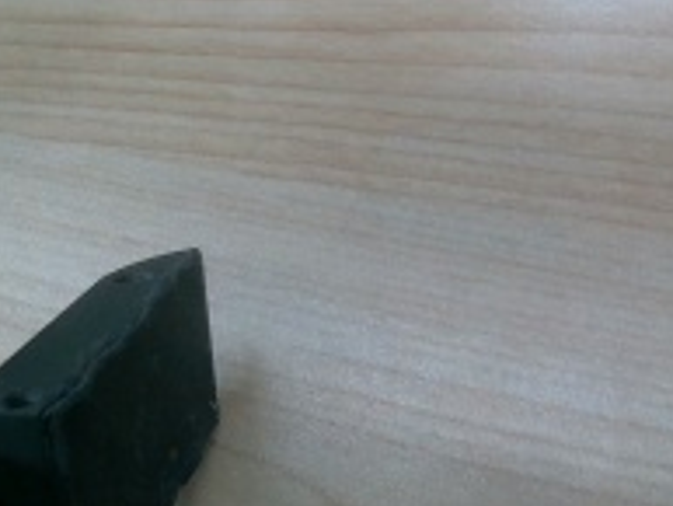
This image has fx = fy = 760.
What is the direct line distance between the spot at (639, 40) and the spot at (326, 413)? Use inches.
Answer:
3.3 inches.
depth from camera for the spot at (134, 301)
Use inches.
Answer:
3.1 inches.
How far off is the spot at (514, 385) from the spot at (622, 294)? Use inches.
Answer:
0.8 inches.
